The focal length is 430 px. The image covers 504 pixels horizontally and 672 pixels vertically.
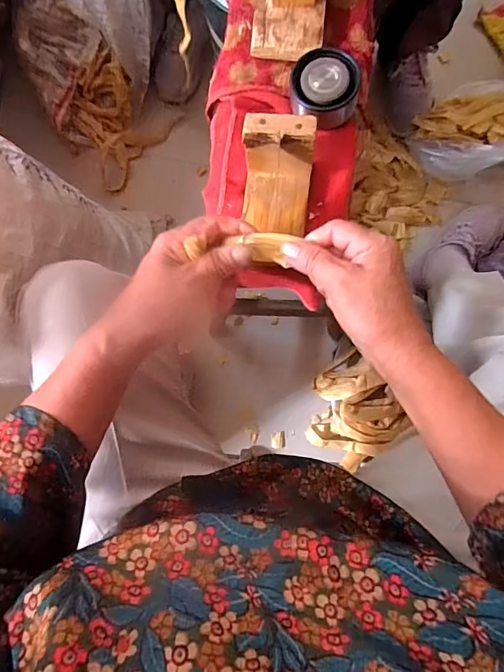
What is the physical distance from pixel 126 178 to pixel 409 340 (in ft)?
2.645

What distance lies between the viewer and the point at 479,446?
0.920ft

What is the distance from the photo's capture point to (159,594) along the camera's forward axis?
217mm

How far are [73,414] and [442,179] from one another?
2.698 ft

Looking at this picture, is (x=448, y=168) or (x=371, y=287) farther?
(x=448, y=168)

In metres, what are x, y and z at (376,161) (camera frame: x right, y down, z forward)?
(0.246, -0.344, 0.847)

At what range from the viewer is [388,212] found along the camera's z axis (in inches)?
33.73

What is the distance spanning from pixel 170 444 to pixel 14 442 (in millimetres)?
173

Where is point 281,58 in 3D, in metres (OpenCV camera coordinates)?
(0.030, -0.284, 0.441)

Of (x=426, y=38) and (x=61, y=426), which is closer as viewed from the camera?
(x=61, y=426)

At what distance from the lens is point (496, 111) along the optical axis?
79.9 cm

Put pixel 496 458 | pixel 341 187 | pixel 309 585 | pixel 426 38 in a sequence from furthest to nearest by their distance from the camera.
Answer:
pixel 426 38
pixel 341 187
pixel 496 458
pixel 309 585

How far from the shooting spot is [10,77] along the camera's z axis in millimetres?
978

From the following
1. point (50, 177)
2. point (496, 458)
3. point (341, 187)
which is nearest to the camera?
point (496, 458)

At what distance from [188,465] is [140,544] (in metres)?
0.214

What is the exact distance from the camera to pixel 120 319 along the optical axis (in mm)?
311

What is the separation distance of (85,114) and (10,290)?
0.589 metres

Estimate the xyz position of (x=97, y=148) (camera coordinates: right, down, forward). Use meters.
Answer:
(-0.327, -0.396, 0.909)

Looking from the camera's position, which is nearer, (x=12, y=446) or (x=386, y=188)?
(x=12, y=446)

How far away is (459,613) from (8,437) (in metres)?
0.284

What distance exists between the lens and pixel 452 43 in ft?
3.202

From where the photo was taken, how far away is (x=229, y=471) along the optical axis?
0.414 m

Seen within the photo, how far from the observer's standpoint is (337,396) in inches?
31.02
